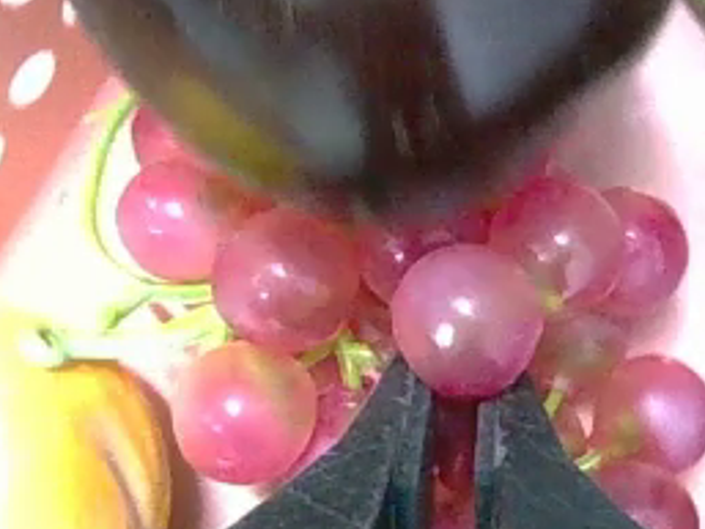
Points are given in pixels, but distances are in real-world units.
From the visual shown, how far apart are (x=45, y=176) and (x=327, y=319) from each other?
0.073 meters

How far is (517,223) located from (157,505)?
6.7 cm

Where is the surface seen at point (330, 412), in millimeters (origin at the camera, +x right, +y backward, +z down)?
(-3, -145, 20)

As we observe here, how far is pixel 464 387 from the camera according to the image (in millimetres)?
125

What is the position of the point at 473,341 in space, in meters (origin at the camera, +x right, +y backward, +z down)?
(0.014, -0.124, 0.009)

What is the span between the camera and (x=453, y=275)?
0.413ft

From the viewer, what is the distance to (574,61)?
0.098m

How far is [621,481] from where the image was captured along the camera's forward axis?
13.5 cm

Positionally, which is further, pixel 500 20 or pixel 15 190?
pixel 15 190

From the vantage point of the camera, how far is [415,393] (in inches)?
4.97

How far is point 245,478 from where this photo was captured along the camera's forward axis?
0.466 feet

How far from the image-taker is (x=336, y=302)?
139mm

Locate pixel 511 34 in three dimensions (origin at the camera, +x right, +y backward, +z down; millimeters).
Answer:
(14, -93, -20)

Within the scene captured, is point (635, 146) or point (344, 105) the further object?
point (635, 146)

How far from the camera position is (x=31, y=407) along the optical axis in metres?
0.147

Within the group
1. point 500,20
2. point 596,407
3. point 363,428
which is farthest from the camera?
point 596,407

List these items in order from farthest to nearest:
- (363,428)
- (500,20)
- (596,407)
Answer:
(596,407) > (363,428) > (500,20)

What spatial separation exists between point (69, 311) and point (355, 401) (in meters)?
0.066

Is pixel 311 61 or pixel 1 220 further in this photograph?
pixel 1 220

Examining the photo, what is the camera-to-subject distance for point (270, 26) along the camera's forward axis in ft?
0.305

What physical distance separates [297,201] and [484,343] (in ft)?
0.094

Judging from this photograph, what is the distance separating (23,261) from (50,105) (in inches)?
1.14
